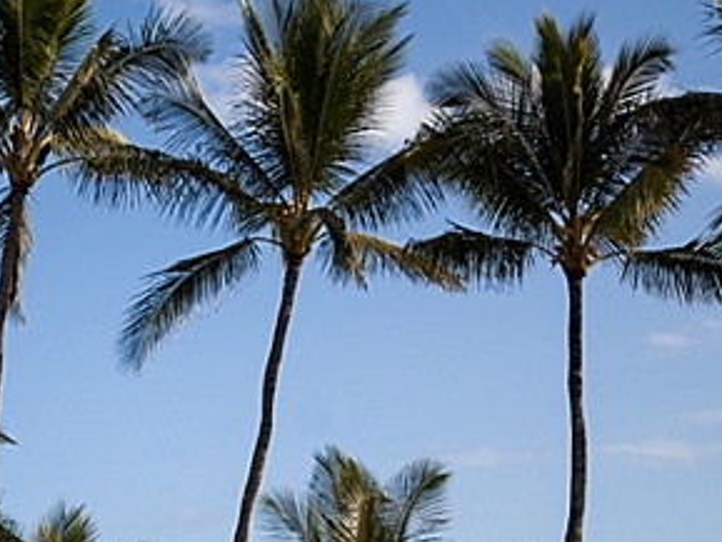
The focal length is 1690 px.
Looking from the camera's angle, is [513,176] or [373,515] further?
[373,515]

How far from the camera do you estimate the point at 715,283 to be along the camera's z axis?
2111 centimetres

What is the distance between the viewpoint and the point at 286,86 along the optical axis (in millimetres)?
22065

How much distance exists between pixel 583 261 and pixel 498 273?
4.56ft

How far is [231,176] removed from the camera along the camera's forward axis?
22516mm

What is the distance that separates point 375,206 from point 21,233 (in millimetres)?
4872

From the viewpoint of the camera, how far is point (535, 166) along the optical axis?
21.2m

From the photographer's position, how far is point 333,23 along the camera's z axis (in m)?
22.2

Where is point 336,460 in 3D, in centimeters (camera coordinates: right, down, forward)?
(-38, 291, 2598)

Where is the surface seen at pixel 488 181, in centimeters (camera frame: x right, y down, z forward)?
(153, -108, 2126)

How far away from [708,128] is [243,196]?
582cm

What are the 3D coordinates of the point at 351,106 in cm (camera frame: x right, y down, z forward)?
(-15, -212, 2236)

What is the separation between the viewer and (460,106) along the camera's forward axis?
872 inches

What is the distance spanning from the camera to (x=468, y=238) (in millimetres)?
21900

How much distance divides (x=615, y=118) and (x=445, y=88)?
7.59 ft

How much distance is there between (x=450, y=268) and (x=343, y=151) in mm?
2097

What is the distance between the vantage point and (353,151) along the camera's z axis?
74.1 feet

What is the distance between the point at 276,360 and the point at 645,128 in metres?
5.42

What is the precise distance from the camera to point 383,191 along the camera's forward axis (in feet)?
73.8
